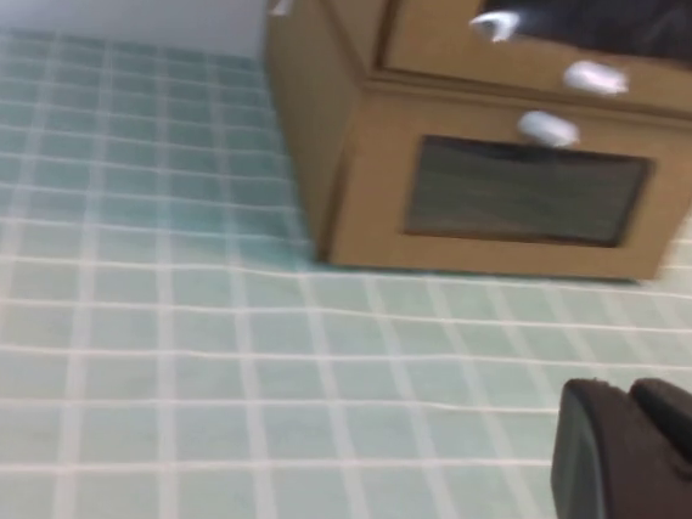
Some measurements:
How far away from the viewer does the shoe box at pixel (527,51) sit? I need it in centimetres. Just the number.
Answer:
44.2
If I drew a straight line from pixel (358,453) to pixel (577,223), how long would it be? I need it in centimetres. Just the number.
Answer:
25.1
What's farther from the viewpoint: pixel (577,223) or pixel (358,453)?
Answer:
pixel (577,223)
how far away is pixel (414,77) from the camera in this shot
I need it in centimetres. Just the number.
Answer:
43.9
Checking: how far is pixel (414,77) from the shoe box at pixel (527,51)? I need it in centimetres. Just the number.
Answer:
6.8
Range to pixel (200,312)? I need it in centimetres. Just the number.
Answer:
45.3
